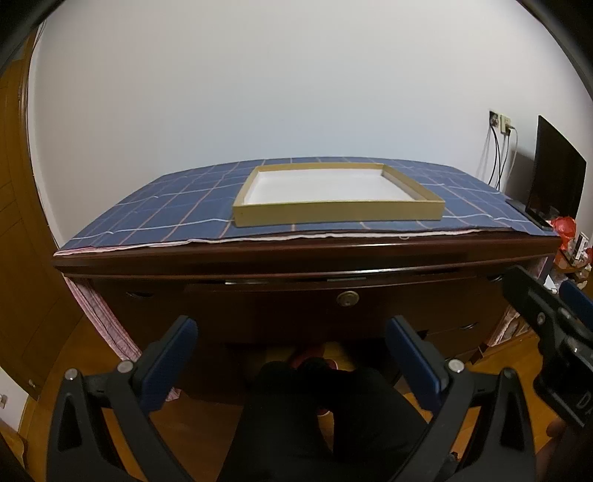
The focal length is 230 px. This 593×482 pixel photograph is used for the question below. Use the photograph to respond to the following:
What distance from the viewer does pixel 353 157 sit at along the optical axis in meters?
0.726

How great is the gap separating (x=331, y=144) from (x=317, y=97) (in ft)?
0.566

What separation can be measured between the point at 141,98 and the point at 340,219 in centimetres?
87.1

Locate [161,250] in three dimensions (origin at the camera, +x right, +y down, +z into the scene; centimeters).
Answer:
(-16.7, -0.2, 26.2)

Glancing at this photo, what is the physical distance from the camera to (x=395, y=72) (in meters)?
0.545

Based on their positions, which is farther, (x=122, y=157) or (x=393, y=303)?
(x=122, y=157)

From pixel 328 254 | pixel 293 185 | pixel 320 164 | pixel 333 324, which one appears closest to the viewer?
pixel 328 254

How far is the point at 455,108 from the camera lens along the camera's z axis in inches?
22.97

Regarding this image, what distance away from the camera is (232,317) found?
0.319m

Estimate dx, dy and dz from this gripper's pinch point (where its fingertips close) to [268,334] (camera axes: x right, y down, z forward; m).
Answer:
(-0.035, 0.092, 0.206)

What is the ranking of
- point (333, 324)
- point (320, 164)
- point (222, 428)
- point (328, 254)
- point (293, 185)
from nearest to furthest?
point (328, 254) < point (333, 324) < point (293, 185) < point (320, 164) < point (222, 428)

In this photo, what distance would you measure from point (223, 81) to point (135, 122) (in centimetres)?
38.2

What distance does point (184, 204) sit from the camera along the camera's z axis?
0.384 m

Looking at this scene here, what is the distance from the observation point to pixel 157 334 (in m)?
0.419

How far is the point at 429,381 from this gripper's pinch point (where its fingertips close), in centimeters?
8.7

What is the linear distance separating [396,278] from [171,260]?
0.966 ft

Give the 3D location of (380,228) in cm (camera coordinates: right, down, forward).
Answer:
(10.5, -2.8, 25.4)

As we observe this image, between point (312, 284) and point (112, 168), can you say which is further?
point (112, 168)

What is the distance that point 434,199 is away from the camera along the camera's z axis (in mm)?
291

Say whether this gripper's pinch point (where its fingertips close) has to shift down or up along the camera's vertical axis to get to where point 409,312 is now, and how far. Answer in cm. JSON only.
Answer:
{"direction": "down", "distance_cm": 6.0}

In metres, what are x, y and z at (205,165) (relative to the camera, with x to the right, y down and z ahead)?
(-0.309, -0.310, 0.744)

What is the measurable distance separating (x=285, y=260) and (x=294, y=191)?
0.500ft

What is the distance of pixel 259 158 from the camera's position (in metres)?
0.738

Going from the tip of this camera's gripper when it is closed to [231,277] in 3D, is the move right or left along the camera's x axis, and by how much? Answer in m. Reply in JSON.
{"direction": "left", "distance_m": 0.075}

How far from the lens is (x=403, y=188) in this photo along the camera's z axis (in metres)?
0.389

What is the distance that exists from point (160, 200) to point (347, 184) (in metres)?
0.392

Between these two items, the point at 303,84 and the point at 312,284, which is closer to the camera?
the point at 312,284
